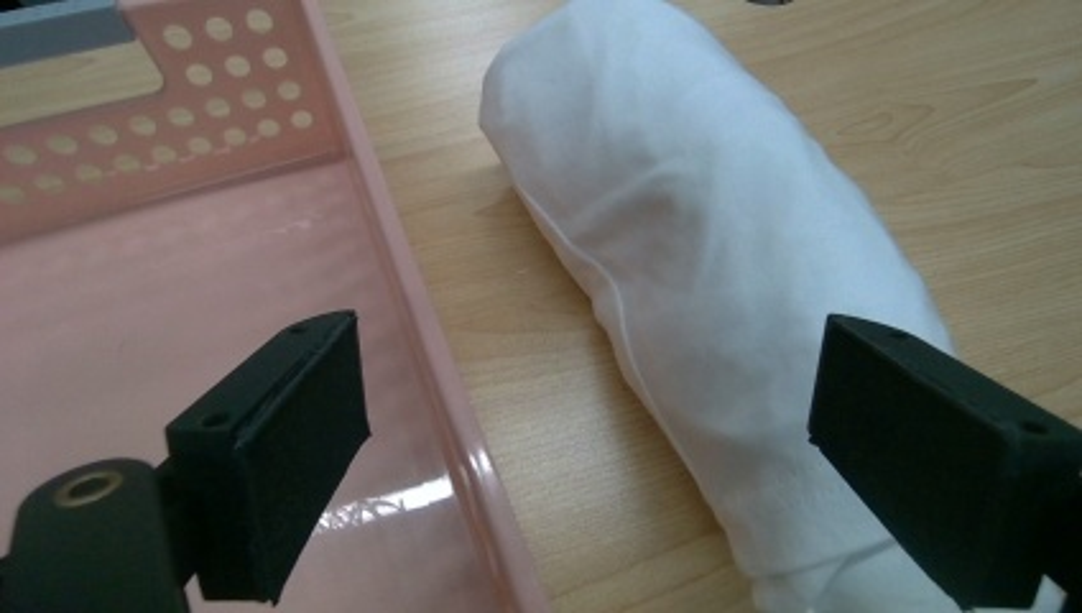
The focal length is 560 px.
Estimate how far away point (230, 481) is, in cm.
6.3
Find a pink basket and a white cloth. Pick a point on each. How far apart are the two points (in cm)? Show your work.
Pink basket: at (200, 226), depth ≈ 24.7 cm
White cloth: at (718, 236), depth ≈ 15.5 cm
Gap in the image plane ≈ 20.3 cm
Depth gap = 24.7 − 15.5 = 9.2 cm
Distance = √(gap in the image plane² + depth gap²) = √(20.3² + 9.2²) = 22.3 cm
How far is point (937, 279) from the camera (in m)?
0.24
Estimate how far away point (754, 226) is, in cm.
15.1
